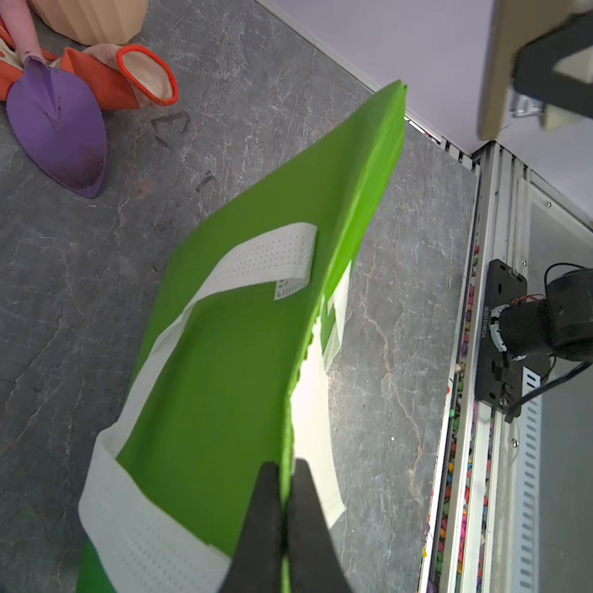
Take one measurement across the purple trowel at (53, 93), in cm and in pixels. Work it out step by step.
True size ≈ 6.6 cm
Edge pixels: (8, 118), (80, 79)
Size in the image = √((80 - 8)² + (118 - 79)²) = 82 px
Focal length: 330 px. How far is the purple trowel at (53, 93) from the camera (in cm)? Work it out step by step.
Distance = focal length · true size / size in the image = 330 · 6.6 / 82 = 26.6 cm
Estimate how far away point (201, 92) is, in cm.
37.2
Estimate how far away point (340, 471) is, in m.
0.326
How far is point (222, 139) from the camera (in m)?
0.367
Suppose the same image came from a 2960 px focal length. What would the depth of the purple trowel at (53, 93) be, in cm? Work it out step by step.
Distance = focal length · true size / size in the image = 2960 · 6.6 / 82 = 238.2 cm
